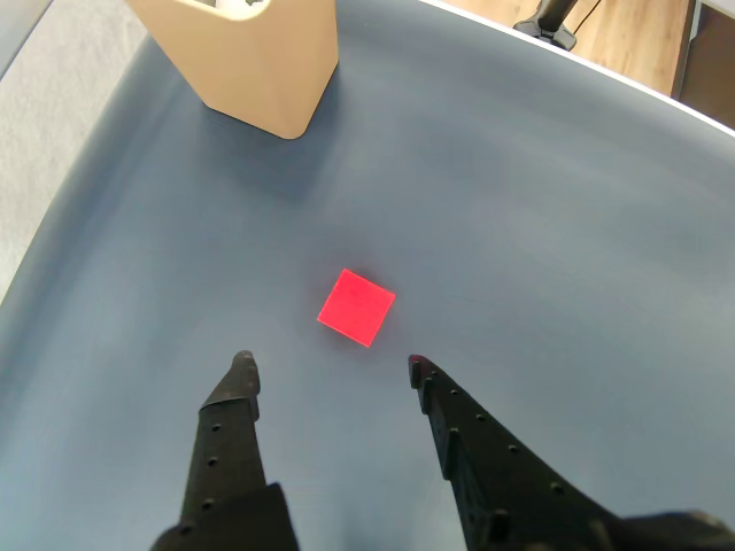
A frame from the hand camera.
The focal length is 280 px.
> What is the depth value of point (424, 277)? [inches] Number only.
8.1
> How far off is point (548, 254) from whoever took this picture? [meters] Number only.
0.206
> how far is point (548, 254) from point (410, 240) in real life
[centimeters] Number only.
10.1
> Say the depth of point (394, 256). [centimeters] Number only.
20.7
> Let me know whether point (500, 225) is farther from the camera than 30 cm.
no
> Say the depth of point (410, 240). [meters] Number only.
0.208
